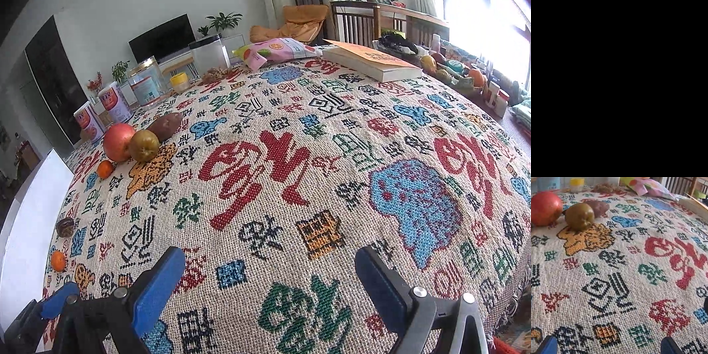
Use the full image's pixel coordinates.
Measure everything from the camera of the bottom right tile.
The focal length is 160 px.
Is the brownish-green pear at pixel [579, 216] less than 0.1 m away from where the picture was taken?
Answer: No.
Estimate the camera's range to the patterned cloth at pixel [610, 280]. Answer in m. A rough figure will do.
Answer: 0.18
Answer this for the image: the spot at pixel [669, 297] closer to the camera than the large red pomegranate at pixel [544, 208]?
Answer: Yes.
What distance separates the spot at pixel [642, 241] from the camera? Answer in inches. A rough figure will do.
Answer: 10
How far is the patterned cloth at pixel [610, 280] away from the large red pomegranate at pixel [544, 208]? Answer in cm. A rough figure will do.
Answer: 17
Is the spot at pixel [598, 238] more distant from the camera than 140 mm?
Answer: Yes.
